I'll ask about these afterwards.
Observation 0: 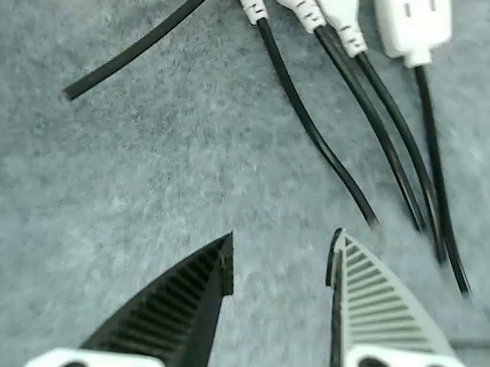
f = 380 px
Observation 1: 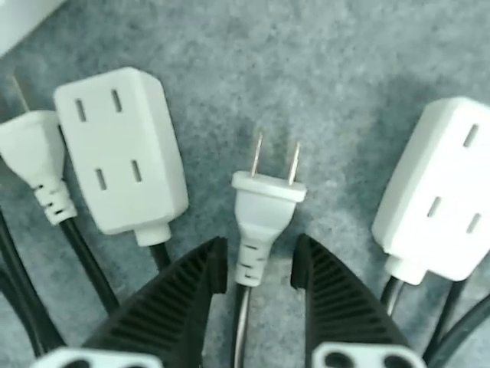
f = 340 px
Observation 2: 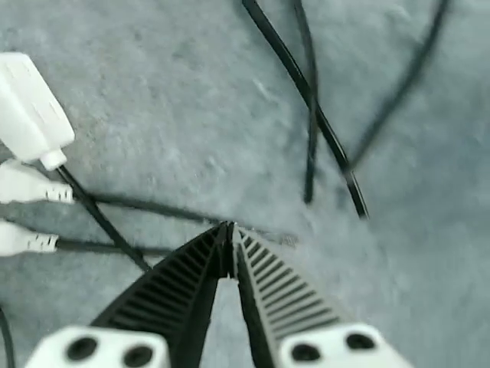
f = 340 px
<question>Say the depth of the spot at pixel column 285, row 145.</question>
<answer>The spot at pixel column 285, row 145 is at a depth of 17.7 centimetres.</answer>
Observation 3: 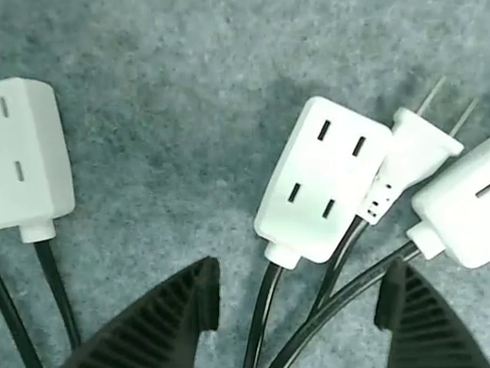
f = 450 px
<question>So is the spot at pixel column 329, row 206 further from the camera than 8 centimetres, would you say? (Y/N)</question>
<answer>Y.</answer>
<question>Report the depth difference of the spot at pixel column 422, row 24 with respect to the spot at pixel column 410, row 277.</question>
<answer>The extra depth of the spot at pixel column 422, row 24 over the spot at pixel column 410, row 277 is 4.3 centimetres.</answer>
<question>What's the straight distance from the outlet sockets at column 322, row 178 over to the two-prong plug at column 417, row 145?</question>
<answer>As the crow flies, the outlet sockets at column 322, row 178 to the two-prong plug at column 417, row 145 is 3.2 centimetres.</answer>
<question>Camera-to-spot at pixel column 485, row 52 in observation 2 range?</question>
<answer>By my estimate, the spot at pixel column 485, row 52 in observation 2 is 15.4 centimetres from the camera.</answer>
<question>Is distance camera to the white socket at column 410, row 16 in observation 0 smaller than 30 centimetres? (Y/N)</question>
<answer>Y.</answer>
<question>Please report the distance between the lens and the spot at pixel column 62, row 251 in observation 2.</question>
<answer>The distance between the camera and the spot at pixel column 62, row 251 in observation 2 comes out to 21.1 centimetres.</answer>
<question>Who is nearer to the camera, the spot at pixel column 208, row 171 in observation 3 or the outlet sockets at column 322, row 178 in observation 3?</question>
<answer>When the spot at pixel column 208, row 171 in observation 3 and the outlet sockets at column 322, row 178 in observation 3 are compared by distance to the camera, the closer is the outlet sockets at column 322, row 178 in observation 3.</answer>
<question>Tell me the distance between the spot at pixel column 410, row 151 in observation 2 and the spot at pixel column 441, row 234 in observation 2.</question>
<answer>A string stretched from the spot at pixel column 410, row 151 in observation 2 to the spot at pixel column 441, row 234 in observation 2 would measure 5.1 centimetres.</answer>
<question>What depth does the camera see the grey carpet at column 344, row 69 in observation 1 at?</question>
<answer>Relative to the camera, the grey carpet at column 344, row 69 in observation 1 sits at a depth of 11.3 centimetres.</answer>
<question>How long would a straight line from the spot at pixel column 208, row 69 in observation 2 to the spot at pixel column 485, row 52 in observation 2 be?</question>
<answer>Going straight from the spot at pixel column 208, row 69 in observation 2 to the spot at pixel column 485, row 52 in observation 2 covers 12.6 centimetres.</answer>
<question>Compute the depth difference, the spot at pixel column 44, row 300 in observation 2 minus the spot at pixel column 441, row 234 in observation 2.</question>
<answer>Relative to the spot at pixel column 441, row 234 in observation 2, the spot at pixel column 44, row 300 in observation 2 is further back by 3.8 centimetres.</answer>
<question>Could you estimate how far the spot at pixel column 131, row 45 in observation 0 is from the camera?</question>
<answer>The z-distance from the camera to the spot at pixel column 131, row 45 in observation 0 is 21.4 centimetres.</answer>
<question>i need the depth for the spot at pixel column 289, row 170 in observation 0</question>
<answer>The picture puts the spot at pixel column 289, row 170 in observation 0 at a depth of 21.5 centimetres.</answer>
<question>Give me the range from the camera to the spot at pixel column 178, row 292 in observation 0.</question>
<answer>The spot at pixel column 178, row 292 in observation 0 lies at roughly 10.2 centimetres from the camera.</answer>
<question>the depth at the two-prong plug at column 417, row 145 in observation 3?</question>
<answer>Measured from the camera, the two-prong plug at column 417, row 145 in observation 3 is 14.3 centimetres away.</answer>
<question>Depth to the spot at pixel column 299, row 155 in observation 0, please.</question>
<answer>The camera sees the spot at pixel column 299, row 155 in observation 0 at a depth of 21.4 centimetres.</answer>
